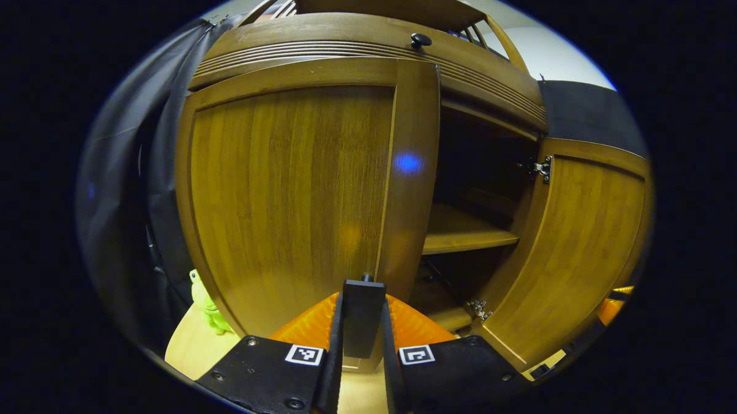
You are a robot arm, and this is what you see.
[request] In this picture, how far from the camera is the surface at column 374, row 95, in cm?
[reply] 11.3
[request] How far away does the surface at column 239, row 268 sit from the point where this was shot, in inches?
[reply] 5.7
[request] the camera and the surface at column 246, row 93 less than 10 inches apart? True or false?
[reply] True.
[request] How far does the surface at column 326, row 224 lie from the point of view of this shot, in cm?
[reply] 13.7
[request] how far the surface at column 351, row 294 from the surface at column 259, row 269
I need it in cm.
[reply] 9.0
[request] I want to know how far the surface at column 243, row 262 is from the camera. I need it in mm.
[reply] 144
